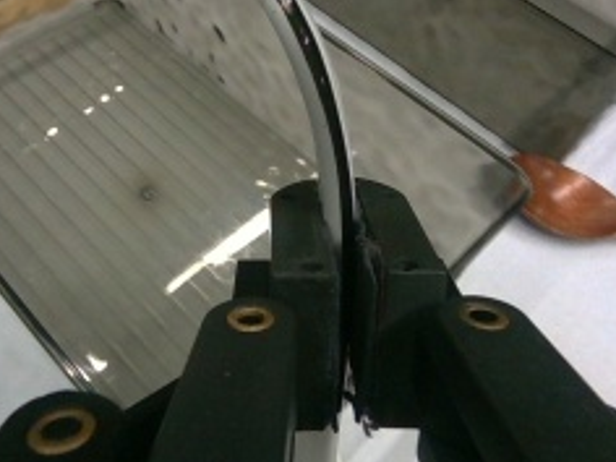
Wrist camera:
Between the surface at [416, 283] and the surface at [3, 231], the one lying at greater depth is the surface at [3, 231].
Between the surface at [231, 160] and the surface at [536, 348], the one lying at greater depth is the surface at [231, 160].
The surface at [338, 9] is at a depth of 33 centimeters.
Relative to the camera, the surface at [447, 50] sits at a depth of 30 centimeters.
As the crow flies, the surface at [338, 9] to the surface at [606, 178] is 18 centimeters.
